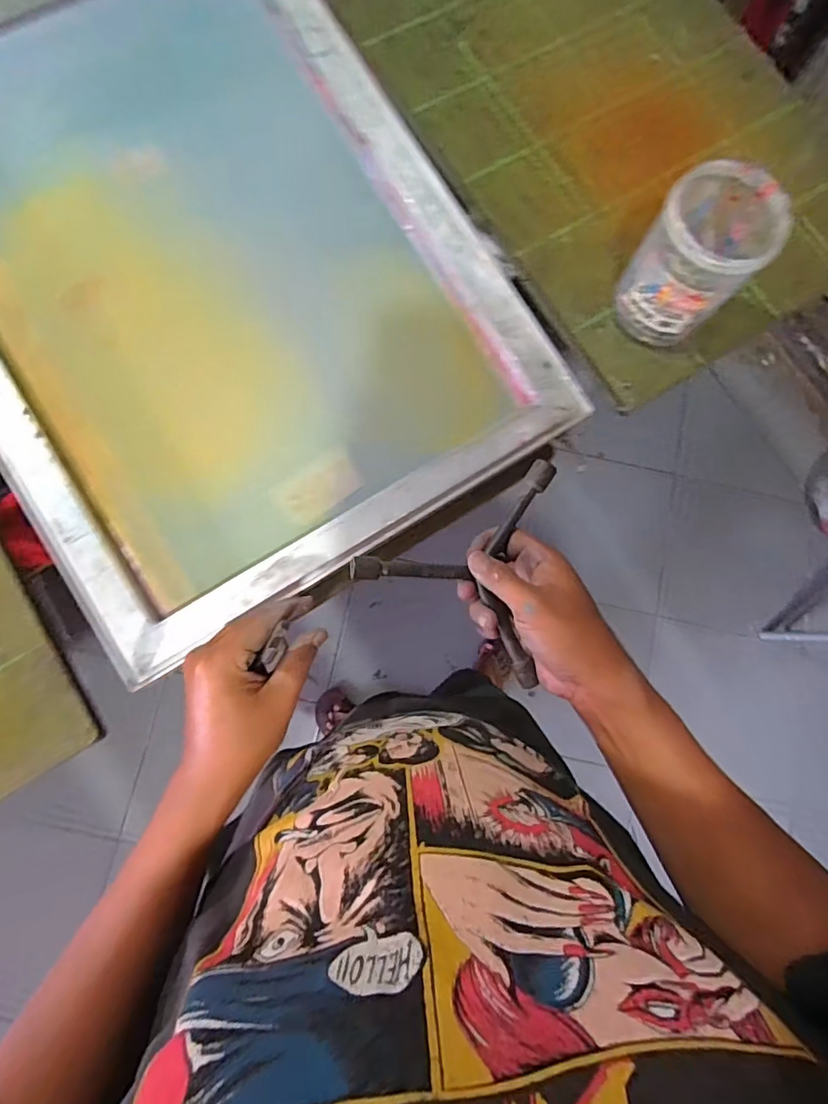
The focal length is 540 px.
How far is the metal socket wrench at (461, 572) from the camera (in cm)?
37.6
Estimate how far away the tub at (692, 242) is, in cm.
50.2
